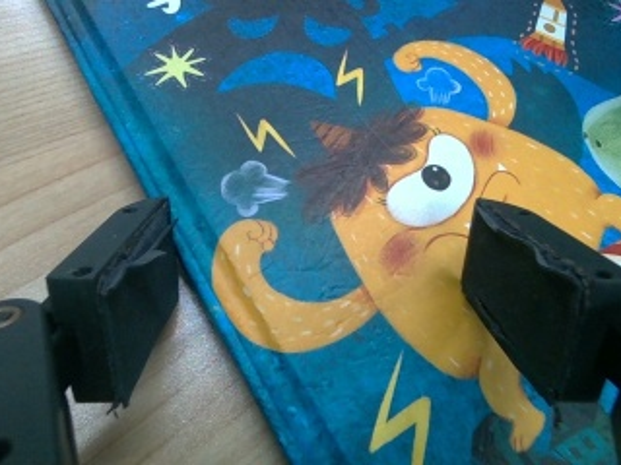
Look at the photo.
Question: Find the distance between point (542, 425) and the camera.
Answer: Around 8.6 cm

Question: Which one is farther, camera-wise: point (233, 144) or point (309, 380)?
Answer: Point (233, 144)

Question: Which is closer to the camera if you compare point (594, 216) and point (237, 411)?
Answer: Point (237, 411)

